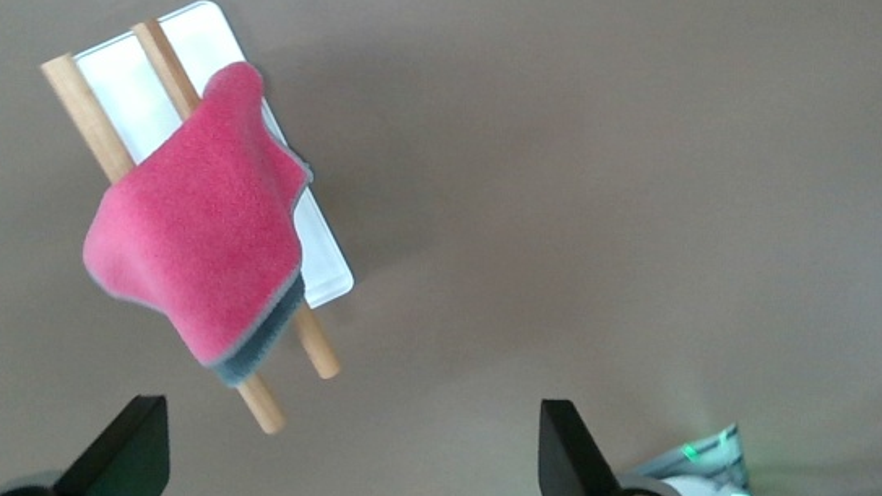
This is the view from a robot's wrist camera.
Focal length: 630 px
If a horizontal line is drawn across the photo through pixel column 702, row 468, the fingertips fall above it.
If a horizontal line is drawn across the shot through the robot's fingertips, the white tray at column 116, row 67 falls above it.
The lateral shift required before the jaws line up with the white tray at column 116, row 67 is 17.8 cm left.
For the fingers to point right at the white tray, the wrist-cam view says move up.
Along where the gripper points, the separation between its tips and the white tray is 26.5 cm.
